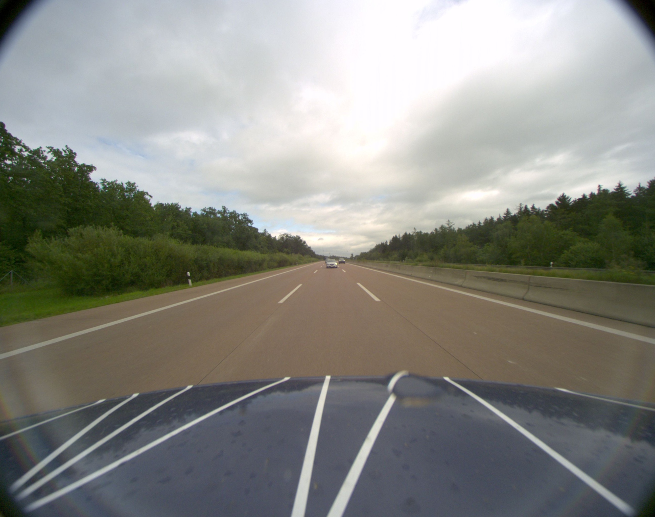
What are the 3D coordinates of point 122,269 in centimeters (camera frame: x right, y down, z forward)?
(-1353, 55, 1508)

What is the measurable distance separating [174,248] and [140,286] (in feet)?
12.4

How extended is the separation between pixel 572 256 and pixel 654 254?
856cm

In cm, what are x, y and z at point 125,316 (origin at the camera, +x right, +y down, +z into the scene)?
(-658, 180, 743)

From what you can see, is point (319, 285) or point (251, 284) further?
point (251, 284)

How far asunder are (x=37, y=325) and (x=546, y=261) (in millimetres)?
61439

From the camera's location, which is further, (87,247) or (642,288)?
(87,247)

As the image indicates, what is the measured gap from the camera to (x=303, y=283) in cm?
1543

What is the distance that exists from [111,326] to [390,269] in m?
22.3

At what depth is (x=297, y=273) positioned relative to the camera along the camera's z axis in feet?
85.3

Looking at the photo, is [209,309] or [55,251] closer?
[209,309]

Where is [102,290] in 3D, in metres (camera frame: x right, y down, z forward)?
(-14.09, 1.85, 14.31)

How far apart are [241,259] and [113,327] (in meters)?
25.8

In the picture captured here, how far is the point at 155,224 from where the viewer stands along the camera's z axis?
4595 cm

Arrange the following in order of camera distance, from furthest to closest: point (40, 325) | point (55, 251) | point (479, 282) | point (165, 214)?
point (165, 214), point (55, 251), point (479, 282), point (40, 325)

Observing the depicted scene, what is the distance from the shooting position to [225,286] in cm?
1523

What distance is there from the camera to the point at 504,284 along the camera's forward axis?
8491 mm

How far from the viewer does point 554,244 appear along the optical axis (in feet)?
142

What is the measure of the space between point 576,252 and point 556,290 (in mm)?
46229

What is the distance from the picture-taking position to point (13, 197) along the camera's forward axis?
2116 cm

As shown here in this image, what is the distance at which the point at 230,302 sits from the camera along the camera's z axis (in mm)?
9473

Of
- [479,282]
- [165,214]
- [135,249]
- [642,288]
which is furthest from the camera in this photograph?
[165,214]

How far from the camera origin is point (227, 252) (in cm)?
2722
